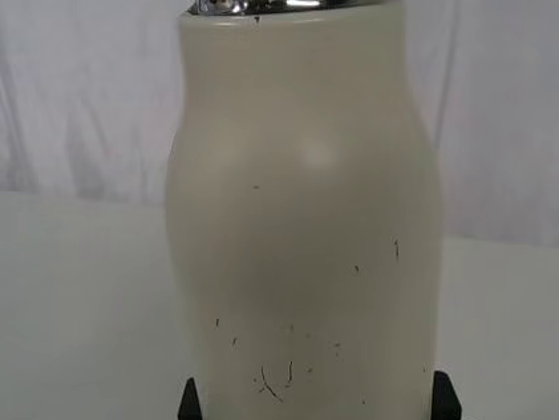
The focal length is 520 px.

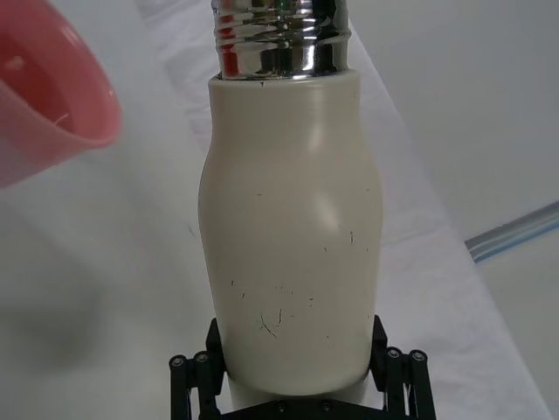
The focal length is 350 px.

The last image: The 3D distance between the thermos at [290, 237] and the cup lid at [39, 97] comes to 0.13 meters.
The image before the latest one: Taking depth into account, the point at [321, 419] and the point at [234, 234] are 0.05 meters apart.
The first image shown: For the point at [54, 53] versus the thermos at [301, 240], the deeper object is the point at [54, 53].
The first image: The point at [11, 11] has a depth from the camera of 0.62 meters.
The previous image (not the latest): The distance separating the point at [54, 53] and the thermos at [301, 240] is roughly 0.61 meters.
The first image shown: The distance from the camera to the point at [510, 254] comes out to 0.42 meters.
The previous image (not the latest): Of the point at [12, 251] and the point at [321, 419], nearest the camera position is the point at [321, 419].
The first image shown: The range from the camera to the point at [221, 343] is 0.12 meters.
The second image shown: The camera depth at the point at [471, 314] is 0.54 meters.
